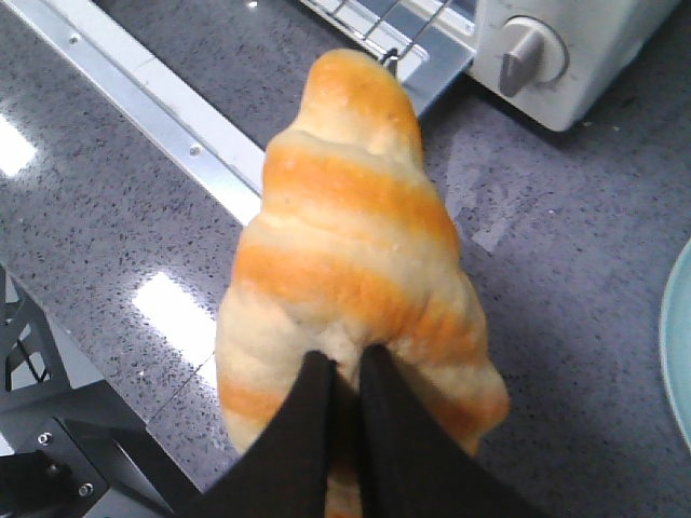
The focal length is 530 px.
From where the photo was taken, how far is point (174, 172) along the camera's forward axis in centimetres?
34.3

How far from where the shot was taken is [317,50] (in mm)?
358

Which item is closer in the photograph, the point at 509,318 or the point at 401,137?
the point at 401,137

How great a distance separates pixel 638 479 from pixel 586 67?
0.671 feet

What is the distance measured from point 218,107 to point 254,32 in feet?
0.201

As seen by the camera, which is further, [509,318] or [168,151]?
[168,151]

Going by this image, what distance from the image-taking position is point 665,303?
0.271 m

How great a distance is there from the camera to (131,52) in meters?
0.347

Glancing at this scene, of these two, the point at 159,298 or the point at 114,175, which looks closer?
the point at 159,298

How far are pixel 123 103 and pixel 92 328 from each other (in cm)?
14.4

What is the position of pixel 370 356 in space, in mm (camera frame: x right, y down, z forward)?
(4, 22, 108)

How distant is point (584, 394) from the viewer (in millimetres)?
284

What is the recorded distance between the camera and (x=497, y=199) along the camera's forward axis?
32.0 cm

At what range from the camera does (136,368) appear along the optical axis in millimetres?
309

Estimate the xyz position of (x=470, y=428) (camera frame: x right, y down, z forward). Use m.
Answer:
(0.027, 0.041, 0.121)

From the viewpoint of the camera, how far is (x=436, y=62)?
0.999 ft

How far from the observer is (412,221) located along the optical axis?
0.122 m

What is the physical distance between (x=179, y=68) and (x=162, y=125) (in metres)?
0.055

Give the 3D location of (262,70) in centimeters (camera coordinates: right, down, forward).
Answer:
(-5.9, -12.0, 35.8)

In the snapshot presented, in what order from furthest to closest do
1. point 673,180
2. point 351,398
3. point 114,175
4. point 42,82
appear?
1. point 42,82
2. point 114,175
3. point 673,180
4. point 351,398

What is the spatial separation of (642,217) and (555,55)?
0.120 metres

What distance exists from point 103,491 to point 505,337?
30.9cm

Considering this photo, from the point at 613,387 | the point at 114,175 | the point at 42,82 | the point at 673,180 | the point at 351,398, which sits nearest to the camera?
the point at 351,398
